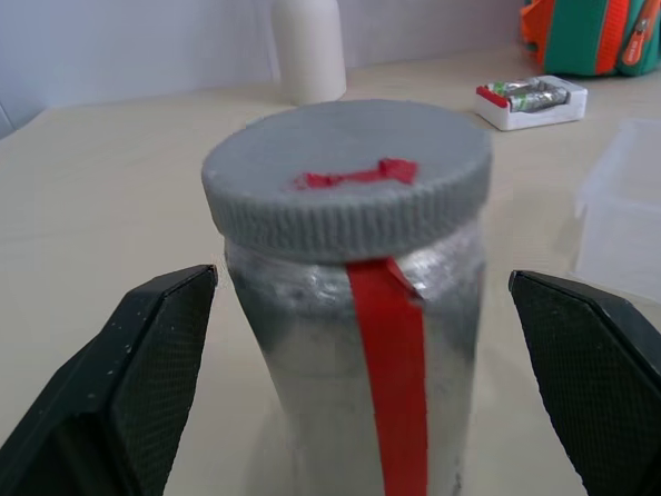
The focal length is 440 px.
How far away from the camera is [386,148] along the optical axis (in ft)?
0.236

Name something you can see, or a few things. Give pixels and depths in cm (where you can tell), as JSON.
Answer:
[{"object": "small clear round jar", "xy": [357, 354]}, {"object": "flat grey screw lid", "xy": [346, 176], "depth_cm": 6.5}]

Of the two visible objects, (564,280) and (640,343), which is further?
(564,280)

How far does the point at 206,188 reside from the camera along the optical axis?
73 millimetres

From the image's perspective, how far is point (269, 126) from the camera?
90mm

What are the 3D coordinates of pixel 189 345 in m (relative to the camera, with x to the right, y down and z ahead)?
(-0.027, 0.018, 0.083)

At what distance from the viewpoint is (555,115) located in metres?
0.382

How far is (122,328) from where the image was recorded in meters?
0.068

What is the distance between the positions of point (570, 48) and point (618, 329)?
48.5cm

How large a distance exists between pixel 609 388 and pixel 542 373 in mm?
21

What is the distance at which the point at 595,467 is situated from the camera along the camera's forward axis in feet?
0.227

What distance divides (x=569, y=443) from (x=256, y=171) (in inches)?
2.83

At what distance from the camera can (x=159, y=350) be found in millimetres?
70

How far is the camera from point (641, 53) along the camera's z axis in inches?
16.64

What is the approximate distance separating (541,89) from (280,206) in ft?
1.293

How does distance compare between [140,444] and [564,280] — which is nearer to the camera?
[140,444]

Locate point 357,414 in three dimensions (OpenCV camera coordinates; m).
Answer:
(0.005, 0.030, 0.077)
